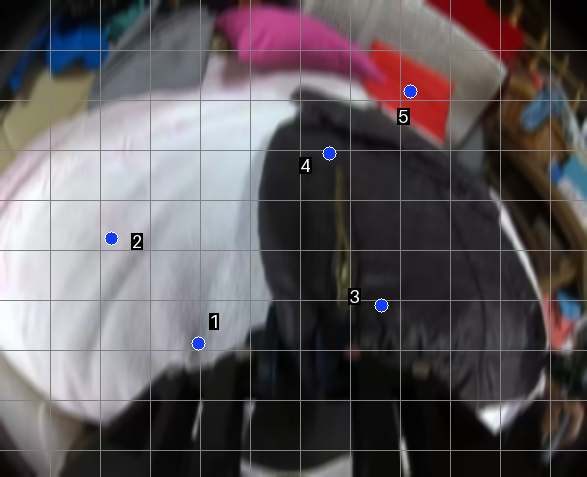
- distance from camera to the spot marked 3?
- 0.139 metres
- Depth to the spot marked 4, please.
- 0.233 metres
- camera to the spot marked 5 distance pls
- 0.602 metres
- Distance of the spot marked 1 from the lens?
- 0.116 metres
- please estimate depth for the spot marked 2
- 0.132 metres
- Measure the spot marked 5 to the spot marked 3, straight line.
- 0.875 metres
